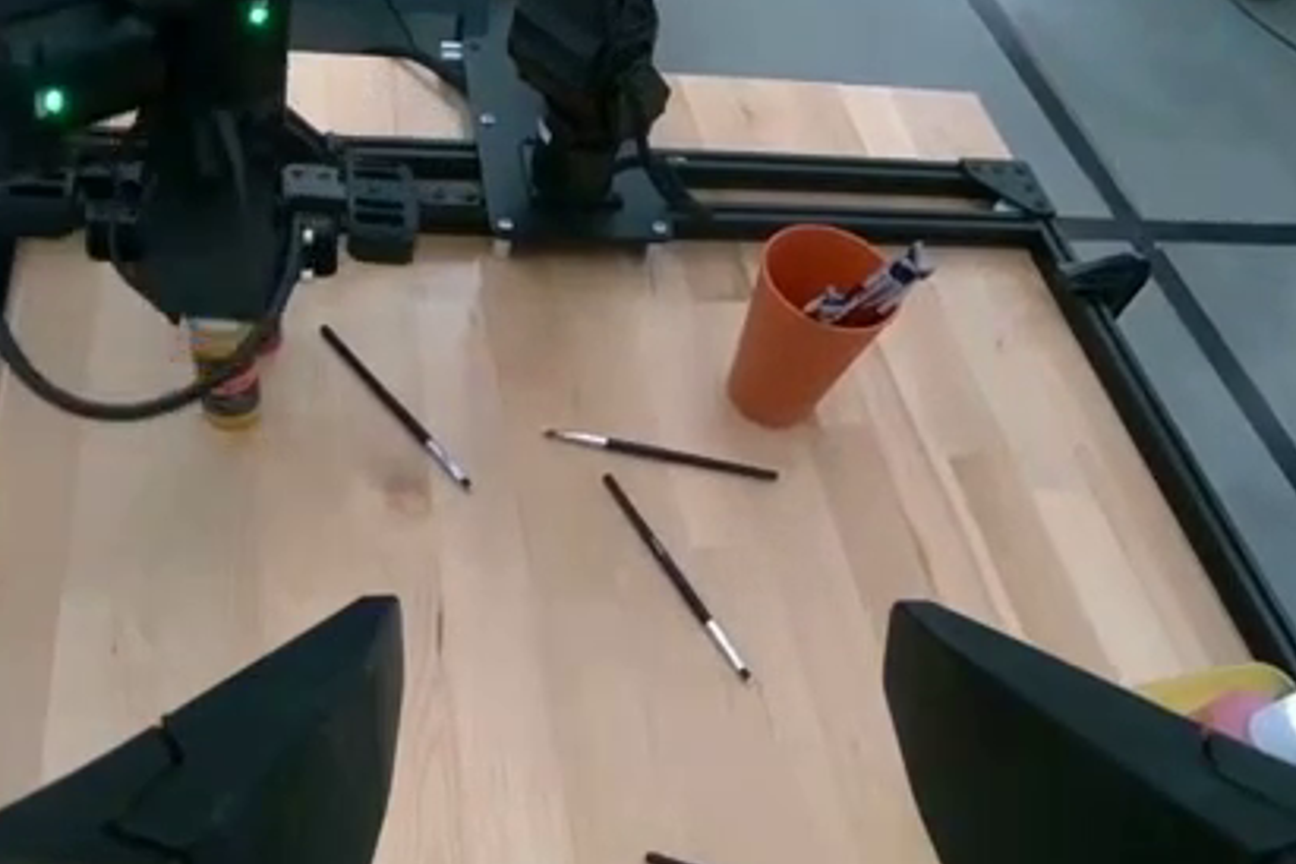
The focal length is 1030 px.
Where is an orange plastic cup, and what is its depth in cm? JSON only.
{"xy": [799, 351], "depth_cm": 57.8}
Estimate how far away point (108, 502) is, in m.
0.535
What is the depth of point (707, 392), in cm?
64.9
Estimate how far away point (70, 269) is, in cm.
61.8
